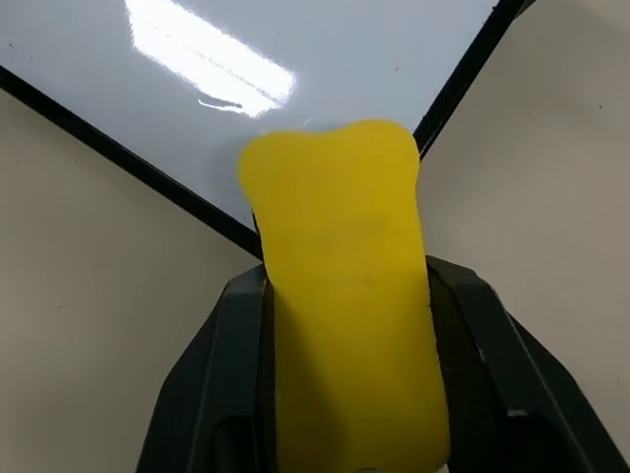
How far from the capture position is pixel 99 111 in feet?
0.396

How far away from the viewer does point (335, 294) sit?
0.280ft

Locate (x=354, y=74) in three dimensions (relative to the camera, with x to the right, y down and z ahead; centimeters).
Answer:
(1.0, -4.0, 12.1)

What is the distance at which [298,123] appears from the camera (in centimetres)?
12.1

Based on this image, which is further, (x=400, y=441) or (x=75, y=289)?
(x=75, y=289)

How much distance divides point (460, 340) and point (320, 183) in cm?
3.7

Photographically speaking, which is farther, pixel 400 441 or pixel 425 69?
pixel 425 69

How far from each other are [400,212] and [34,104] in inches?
3.80

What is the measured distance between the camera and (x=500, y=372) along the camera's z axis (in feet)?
0.214

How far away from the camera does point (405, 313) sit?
0.085 meters

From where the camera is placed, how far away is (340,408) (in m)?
0.081

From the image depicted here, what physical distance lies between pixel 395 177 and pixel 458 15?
53 millimetres

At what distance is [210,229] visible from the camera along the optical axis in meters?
0.125

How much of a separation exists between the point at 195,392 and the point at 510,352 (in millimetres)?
43

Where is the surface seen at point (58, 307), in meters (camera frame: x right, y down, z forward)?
(-0.061, 0.017, 0.114)

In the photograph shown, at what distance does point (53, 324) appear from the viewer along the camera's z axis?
112 millimetres

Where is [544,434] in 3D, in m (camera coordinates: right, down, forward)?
(0.029, 0.025, 0.062)

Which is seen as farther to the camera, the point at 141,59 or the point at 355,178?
the point at 141,59

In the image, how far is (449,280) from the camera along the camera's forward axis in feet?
0.269

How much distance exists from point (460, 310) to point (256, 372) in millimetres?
32

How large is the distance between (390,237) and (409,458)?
3.7 centimetres
